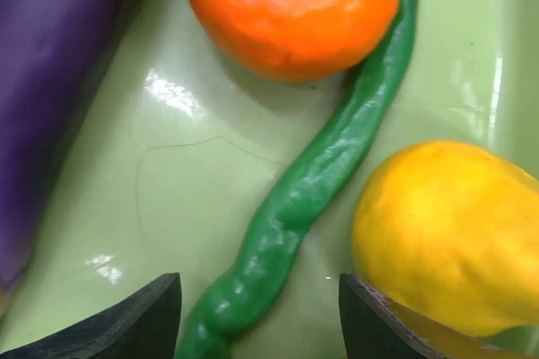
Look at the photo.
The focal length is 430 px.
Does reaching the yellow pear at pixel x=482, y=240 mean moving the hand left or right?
Right
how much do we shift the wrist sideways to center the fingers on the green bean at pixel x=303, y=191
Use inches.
0.7 in right
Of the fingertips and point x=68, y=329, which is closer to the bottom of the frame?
Point x=68, y=329
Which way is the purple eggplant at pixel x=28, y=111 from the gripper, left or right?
Left
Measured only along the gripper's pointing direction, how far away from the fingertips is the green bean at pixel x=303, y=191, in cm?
3.2 cm
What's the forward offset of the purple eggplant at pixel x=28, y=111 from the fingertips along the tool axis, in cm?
3.8 cm
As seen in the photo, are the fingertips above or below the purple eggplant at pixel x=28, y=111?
Below
